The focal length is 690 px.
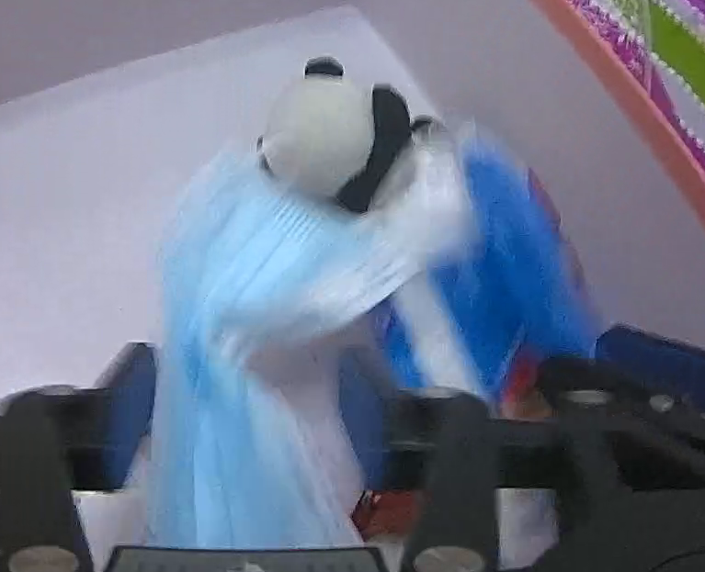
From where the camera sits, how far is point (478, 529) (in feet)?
0.236

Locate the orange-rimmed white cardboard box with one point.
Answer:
(573, 19)

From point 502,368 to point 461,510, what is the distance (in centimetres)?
18.8

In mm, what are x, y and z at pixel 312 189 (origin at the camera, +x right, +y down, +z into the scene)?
(-18, -43, 306)

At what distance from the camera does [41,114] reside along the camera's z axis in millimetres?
303

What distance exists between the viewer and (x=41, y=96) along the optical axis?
306mm

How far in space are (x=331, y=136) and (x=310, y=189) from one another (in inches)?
1.09

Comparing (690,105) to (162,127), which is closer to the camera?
(162,127)

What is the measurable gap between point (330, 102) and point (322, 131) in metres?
0.013

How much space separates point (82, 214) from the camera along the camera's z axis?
292 millimetres

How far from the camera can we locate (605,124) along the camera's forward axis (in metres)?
0.282

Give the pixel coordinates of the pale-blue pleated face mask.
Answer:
[251, 286]

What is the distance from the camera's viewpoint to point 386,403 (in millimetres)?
114

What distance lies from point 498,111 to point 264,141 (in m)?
0.120

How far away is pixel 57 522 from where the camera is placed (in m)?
0.067

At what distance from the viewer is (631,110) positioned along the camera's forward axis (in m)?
0.268

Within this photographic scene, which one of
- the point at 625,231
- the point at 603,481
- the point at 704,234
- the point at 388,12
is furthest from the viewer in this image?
the point at 388,12

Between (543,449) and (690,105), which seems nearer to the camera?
(543,449)

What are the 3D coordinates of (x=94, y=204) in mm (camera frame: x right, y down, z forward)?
(-117, -36, 296)
